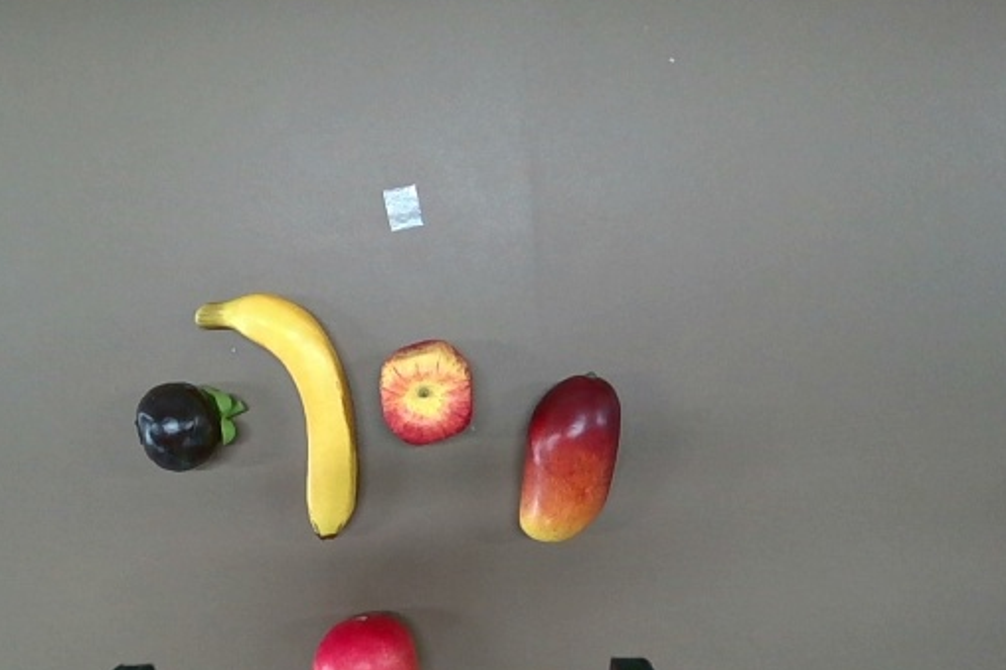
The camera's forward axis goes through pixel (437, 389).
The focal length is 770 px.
**How is the apple positioned relative to the camera? Give its x, y, z in mm, where the axes are x forward, y right, z down.**
[506, -7, 3]

**Determine the 3D coordinates of the long yellow banana in the camera frame, defined as x forward, y right, z down, and express them in mm.**
[532, -82, 8]

